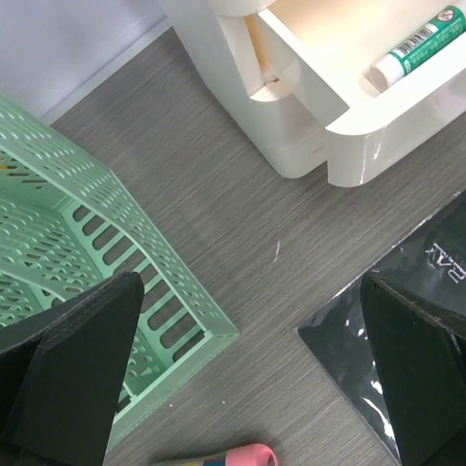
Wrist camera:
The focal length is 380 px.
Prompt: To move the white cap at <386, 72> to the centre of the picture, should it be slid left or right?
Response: left

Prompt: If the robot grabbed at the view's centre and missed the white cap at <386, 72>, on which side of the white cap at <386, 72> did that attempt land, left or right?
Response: left

